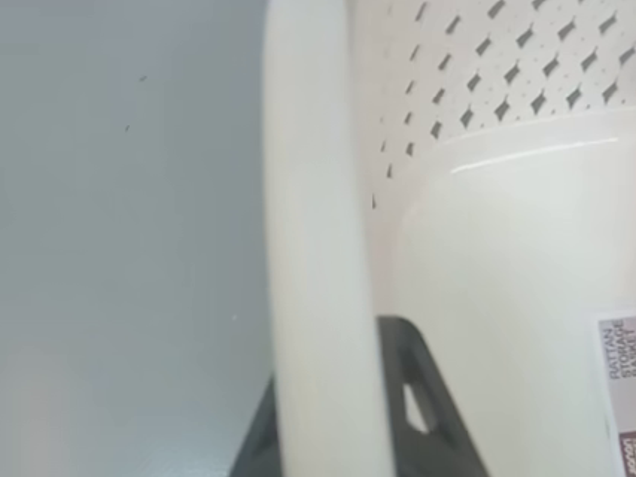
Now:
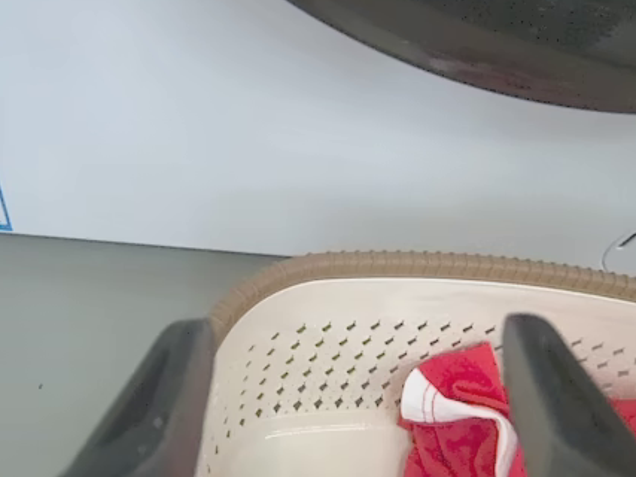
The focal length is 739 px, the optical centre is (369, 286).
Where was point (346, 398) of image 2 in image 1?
[588, 87]
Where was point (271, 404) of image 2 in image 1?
[458, 111]
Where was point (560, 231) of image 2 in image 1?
out of view
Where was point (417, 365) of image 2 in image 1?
out of view
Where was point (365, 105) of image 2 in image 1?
out of view
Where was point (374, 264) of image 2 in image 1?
out of view
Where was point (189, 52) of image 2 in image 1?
out of view
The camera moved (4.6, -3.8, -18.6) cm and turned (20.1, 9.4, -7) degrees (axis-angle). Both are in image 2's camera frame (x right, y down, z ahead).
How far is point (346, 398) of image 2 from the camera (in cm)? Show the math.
Same point in image 1: (588, 87)
Lens distortion: small
Corrected for the turn = (588, 87) rotated by (-20.1, -9.4, 7) degrees = (462, 372)
Disparity in x = 462 - 346 = 116 px
Pixels from centre = 462 - 369 = 93 px
Depth = (focal length * move right - pixels from centre * move ahead) / disparity = (739 * 4.6 - 93 * (-18.6)) / 116 = (3399.4 - (-1729.8)) / 116 = 5129.2 / 116 = 44.2 cm
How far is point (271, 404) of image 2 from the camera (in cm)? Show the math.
Same point in image 1: (458, 111)
Lens distortion: small
Corrected for the turn = (458, 111) rotated by (-20.1, -9.4, 7) degrees = (339, 378)
Disparity in x = 339 - 271 = 68 px
Pixels from centre = 339 - 369 = -30 px
Depth = (focal length * move right - pixels from centre * move ahead) / disparity = (739 * 4.6 - (-30) * (-18.6)) / 68 = (3399.4 - 558) / 68 = 2841.4 / 68 = 41.8 cm
